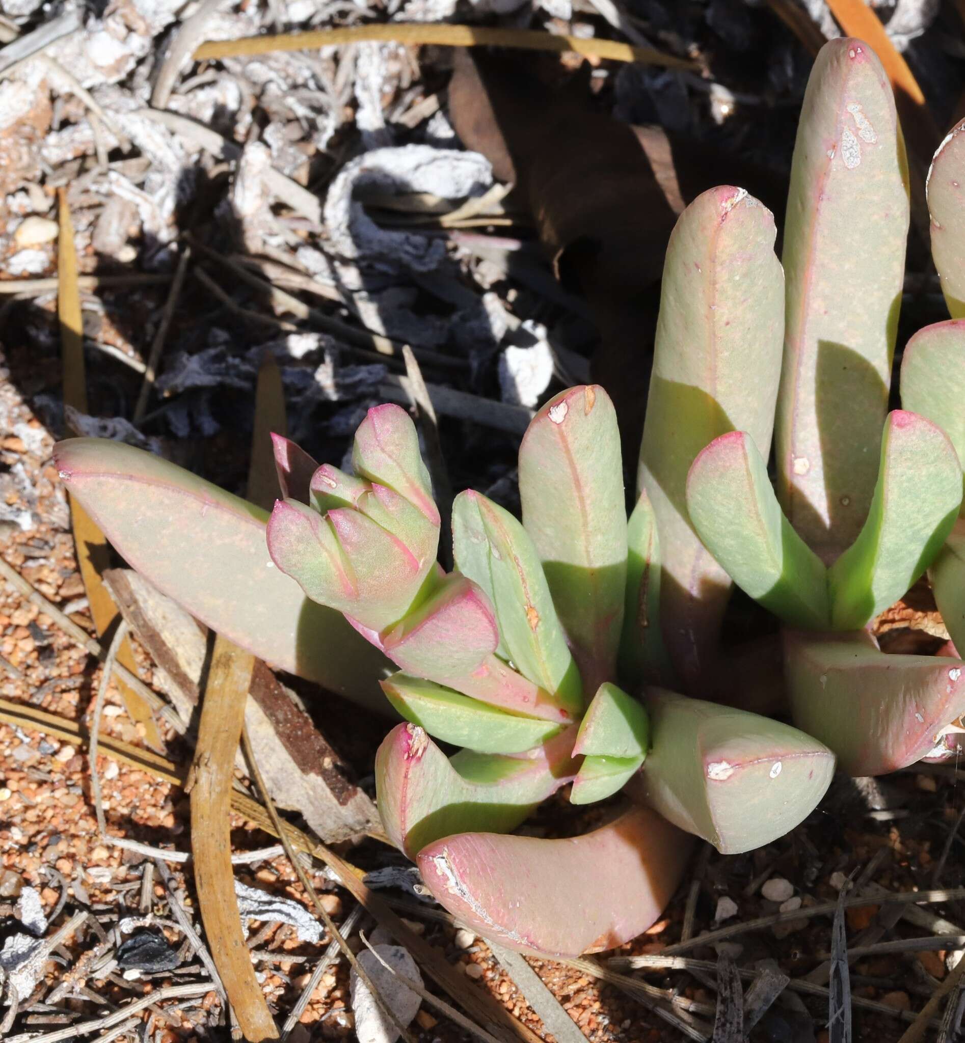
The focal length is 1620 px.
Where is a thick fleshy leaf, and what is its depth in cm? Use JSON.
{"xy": [839, 293], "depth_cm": 17.2}
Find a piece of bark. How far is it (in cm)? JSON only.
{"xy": [265, 717], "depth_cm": 18.7}
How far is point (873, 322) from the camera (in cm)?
17.4
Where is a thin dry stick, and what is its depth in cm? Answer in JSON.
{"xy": [445, 38], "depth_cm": 23.6}
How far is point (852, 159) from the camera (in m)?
0.164
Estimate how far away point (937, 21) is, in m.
0.234
